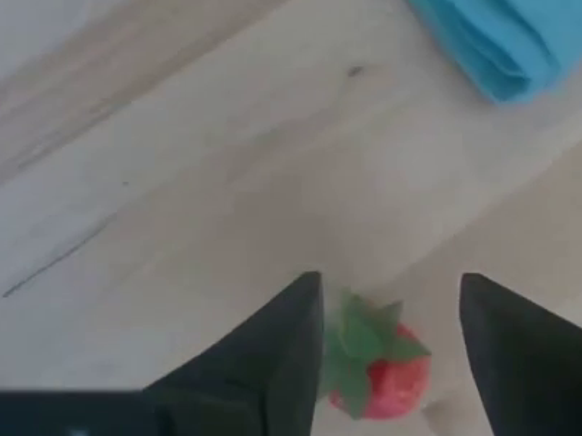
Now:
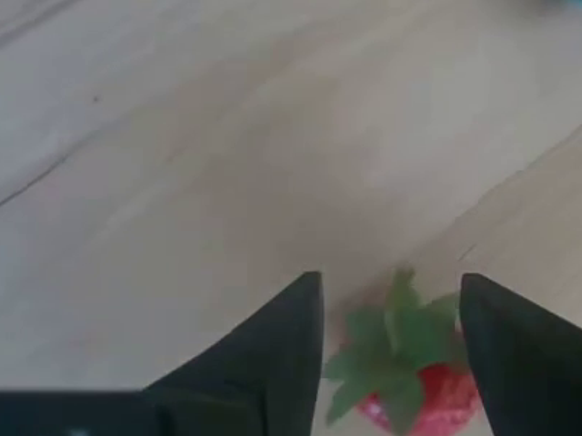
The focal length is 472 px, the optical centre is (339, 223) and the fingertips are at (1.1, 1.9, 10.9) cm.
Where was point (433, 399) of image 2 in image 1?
[380, 383]
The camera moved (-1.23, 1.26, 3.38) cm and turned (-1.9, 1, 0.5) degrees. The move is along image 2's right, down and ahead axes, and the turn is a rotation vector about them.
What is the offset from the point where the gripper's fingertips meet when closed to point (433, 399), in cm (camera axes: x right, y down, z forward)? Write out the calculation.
In image 1: (380, 383)
Lens distortion: small
Corrected for the turn = (380, 383) rotated by (1.9, -1, -0.5) degrees = (373, 365)
Parallax in x = 373 − 433 = -60 px
Pixels from centre = 373 − 339 = 34 px
Depth = (focal length × move right − pixels from centre × move ahead) / parallax = (472 × (-1.23) − 34 × 3.38) / (-60) = (-580.56 − 114.92) / (-60) = -695.48 / (-60) = 11.6 cm
Right of the camera = (x − centre x) × depth / focal length = (433 − 339) × 11.6 / 472 = 2.3 cm
Down from the camera = (y − centre y) × depth / focal length = (399 − 223) × 11.6 / 472 = 4.3 cm
Offset = (right, down, depth) − fingertips = (2.3, 4.3, 11.6) − (1.1, 1.9, 10.9) = (1.2, 2.4, 0.7) cm
If I closed now, would that point be between the fingertips? no
